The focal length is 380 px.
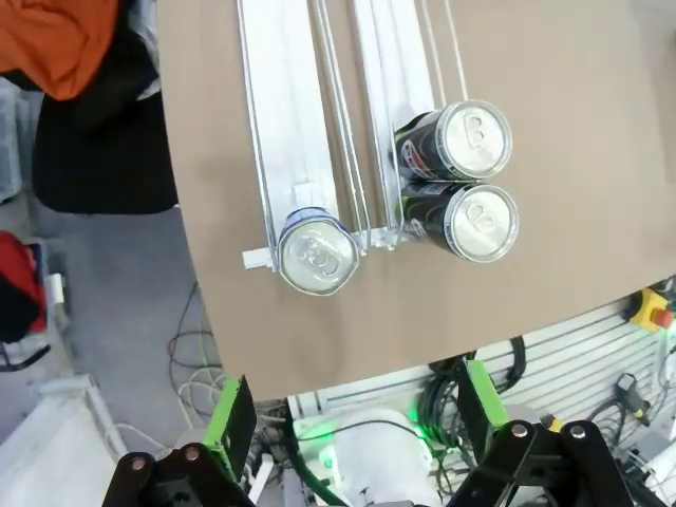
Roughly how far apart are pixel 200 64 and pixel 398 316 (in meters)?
0.342

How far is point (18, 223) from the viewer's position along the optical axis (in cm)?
112.3

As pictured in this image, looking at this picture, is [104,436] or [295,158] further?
[104,436]

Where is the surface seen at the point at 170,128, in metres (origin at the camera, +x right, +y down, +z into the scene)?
(-0.169, -0.133, 0.347)

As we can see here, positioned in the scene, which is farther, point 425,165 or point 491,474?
point 425,165

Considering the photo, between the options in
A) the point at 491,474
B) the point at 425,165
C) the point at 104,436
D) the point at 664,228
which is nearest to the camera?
the point at 491,474

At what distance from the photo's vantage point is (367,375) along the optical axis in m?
0.433

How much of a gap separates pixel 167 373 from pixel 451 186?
1352 millimetres

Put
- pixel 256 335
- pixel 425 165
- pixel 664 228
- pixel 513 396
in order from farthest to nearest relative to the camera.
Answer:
pixel 513 396 > pixel 664 228 > pixel 256 335 > pixel 425 165

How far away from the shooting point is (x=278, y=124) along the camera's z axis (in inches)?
13.91

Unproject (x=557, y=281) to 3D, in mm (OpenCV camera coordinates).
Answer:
(282, 28, 440)

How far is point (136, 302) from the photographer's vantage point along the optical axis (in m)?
1.249

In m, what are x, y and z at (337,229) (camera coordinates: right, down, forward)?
(-0.001, -0.019, 0.243)

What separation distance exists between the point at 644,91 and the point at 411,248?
0.456 m

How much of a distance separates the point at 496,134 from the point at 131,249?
1285mm

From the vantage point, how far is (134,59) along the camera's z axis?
26.75 inches

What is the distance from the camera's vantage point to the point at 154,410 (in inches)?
52.22

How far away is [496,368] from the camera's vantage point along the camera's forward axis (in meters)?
0.621

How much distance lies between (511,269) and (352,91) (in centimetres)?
27.3

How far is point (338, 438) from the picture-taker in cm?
55.9

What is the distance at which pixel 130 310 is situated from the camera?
1.250m

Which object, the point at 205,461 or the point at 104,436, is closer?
the point at 205,461

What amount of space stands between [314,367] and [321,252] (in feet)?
0.715
